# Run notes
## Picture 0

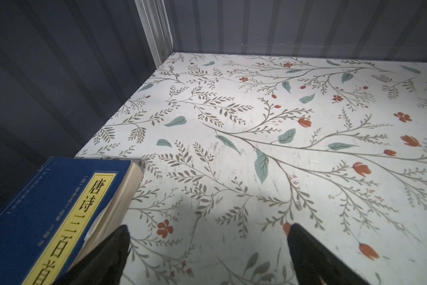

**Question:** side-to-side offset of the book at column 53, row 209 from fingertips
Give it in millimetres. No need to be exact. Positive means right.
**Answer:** -148

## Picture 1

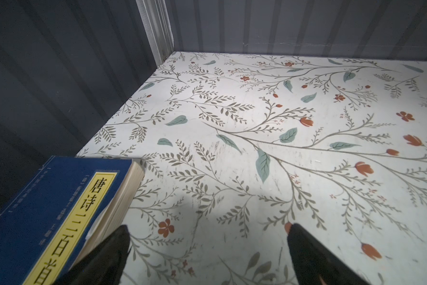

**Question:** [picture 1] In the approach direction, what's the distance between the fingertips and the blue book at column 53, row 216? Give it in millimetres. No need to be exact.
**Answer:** 44

